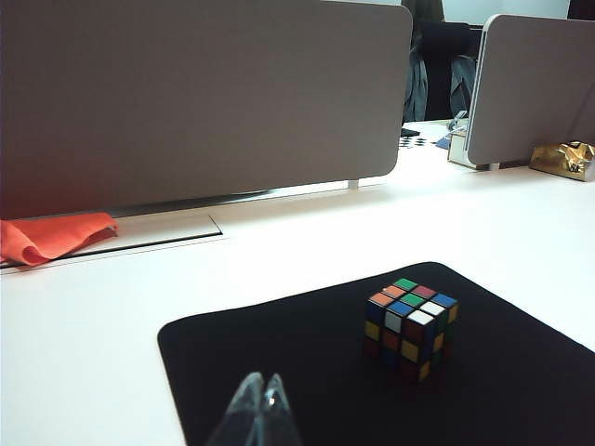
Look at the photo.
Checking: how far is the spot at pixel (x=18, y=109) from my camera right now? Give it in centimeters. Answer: About 58.6 centimeters
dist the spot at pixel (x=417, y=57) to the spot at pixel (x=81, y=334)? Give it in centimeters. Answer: About 224.9 centimeters
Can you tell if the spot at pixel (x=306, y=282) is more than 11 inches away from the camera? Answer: Yes
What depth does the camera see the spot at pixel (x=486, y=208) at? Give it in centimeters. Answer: About 78.2 centimeters
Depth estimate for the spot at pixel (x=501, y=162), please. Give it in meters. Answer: About 1.052 meters
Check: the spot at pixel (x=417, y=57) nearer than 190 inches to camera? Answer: Yes
